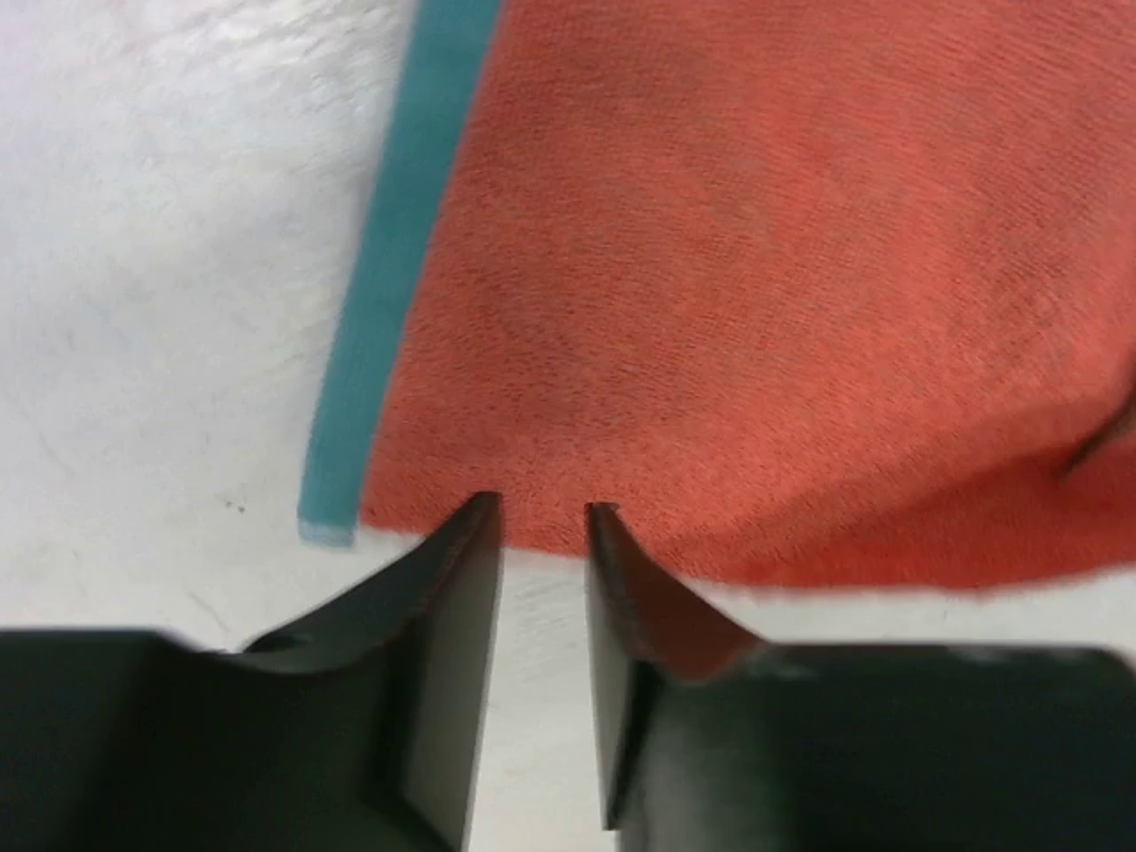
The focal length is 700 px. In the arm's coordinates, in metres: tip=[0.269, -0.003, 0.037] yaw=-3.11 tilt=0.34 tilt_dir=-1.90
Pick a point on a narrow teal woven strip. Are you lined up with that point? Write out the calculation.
Narrow teal woven strip: at (451, 34)
Going straight down, the gripper lands at: (532, 446)
Offset right in the image ~ -0.012 m
Offset up in the image ~ 0.088 m
Image right, in the arm's axes = (cos(yaw), sin(yaw)) = (cos(-3.11), sin(-3.11)) = (-1.000, -0.032)
Image up, in the arm's axes = (-sin(yaw), cos(yaw)) = (0.032, -1.000)
Move = offset right * image right + offset up * image up = -0.012 * (-1.000, -0.032) + 0.088 * (0.032, -1.000) = (0.015, -0.088) m
Target = tip + move = (0.269, -0.003) + (0.015, -0.088) = (0.284, -0.091) m
Length of the move = sqrt(0.015**2 + (-0.088)**2) = 0.089 m
Lined up (within 0.02 m)? 0.089 >= 0.02, so no
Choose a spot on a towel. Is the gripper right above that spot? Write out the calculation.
Towel: at (778, 284)
Going straight down, the gripper lands at: (532, 446)
Offset right in the image ~ 0.056 m
Offset up in the image ~ 0.039 m
Image right, in the arm's axes = (cos(yaw), sin(yaw)) = (cos(-3.11), sin(-3.11)) = (-1.000, -0.032)
Image up, in the arm's axes = (-sin(yaw), cos(yaw)) = (0.032, -1.000)
Move = offset right * image right + offset up * image up = 0.056 * (-1.000, -0.032) + 0.039 * (0.032, -1.000) = (-0.055, -0.041) m
Target = tip + move = (0.269, -0.003) + (-0.055, -0.041) = (0.214, -0.044) m
Length of the move = sqrt((-0.055)**2 + (-0.041)**2) = 0.069 m
Lined up (within 0.02 m)? 0.069 >= 0.02, so no
